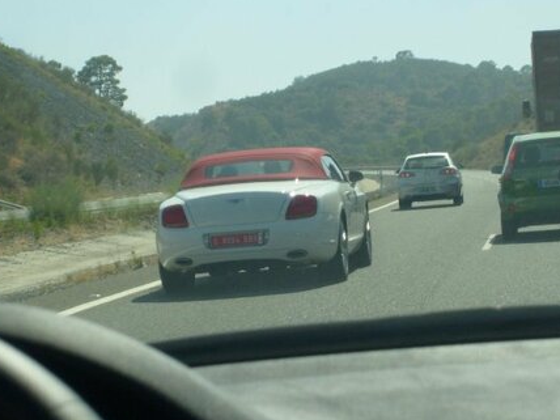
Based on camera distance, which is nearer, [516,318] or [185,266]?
[516,318]

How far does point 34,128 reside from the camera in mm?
50817

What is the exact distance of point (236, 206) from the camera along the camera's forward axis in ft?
41.2

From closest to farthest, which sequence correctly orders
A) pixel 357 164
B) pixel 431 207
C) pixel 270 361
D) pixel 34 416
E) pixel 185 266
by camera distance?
1. pixel 34 416
2. pixel 270 361
3. pixel 185 266
4. pixel 431 207
5. pixel 357 164

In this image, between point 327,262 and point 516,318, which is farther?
point 327,262

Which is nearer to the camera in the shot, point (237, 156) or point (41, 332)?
point (41, 332)

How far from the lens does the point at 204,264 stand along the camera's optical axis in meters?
12.7

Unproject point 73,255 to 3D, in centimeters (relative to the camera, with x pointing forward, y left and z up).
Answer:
(1862, 298, -66)

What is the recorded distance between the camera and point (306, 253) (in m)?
12.7

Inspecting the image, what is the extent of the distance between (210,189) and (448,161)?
20447mm

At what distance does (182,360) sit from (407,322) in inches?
28.8

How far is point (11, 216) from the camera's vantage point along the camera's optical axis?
2231cm

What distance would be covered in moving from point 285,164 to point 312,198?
1.04m

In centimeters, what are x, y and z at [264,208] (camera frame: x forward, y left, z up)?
(1259, 15, 1)

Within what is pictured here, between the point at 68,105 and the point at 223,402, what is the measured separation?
209 ft

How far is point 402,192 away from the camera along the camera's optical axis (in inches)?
1276

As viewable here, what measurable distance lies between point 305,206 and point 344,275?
1174 millimetres

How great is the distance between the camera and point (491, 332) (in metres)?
4.14

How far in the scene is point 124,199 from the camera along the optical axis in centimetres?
2898

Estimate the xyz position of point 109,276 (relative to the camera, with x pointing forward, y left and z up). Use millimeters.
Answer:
(15628, 2072, -810)

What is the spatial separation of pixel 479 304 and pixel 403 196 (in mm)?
21410

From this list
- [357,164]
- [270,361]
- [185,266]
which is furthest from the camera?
[357,164]

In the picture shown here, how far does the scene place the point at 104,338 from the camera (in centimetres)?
202
